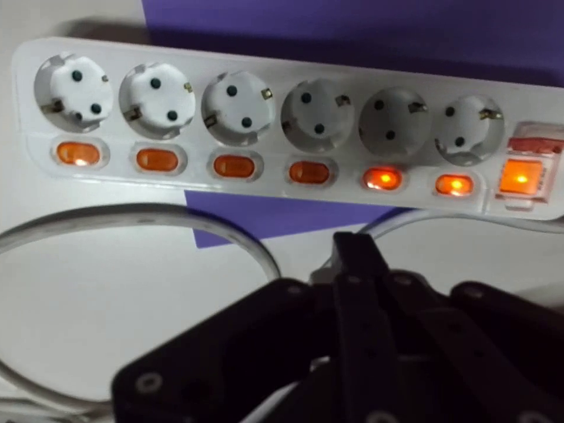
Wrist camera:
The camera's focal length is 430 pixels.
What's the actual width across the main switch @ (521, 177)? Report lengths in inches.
roughly 0.9 inches

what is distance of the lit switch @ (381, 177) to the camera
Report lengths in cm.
About 24.2 centimeters.

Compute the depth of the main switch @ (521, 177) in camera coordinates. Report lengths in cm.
It's roughly 24.6 centimeters from the lens.

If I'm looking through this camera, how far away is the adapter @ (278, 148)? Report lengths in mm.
Looks like 236 millimeters.

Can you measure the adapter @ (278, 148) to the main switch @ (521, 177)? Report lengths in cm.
My estimate is 14.0 centimeters.

